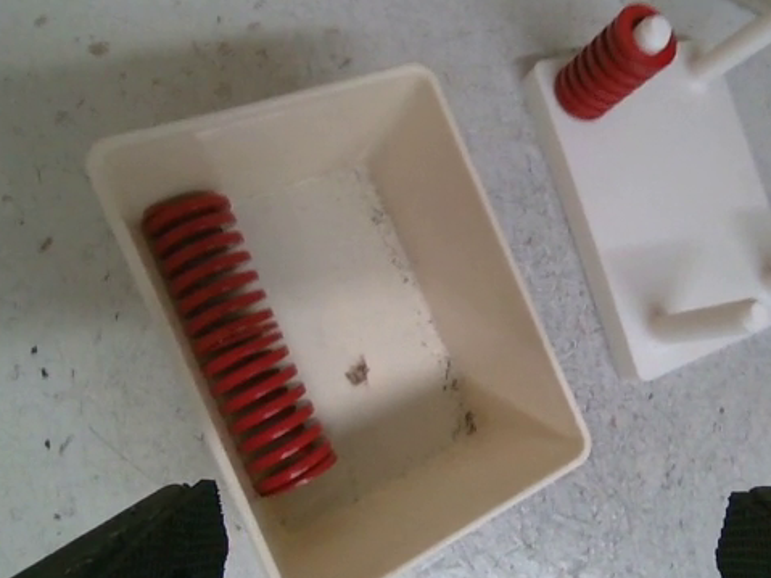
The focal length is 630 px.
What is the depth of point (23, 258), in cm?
21.7
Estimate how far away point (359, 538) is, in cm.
20.9
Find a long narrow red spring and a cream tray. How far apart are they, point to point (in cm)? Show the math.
Long narrow red spring: pixel (237, 342), depth ≈ 21.3 cm
Cream tray: pixel (498, 474), depth ≈ 22.1 cm
Gap in the image plane ≈ 10.1 cm
Depth gap = 22.1 - 21.3 = 0.8 cm
Distance = √(gap in the image plane² + depth gap²) = √(10.1² + 0.8²) = 10.1 cm
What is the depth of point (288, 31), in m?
0.268
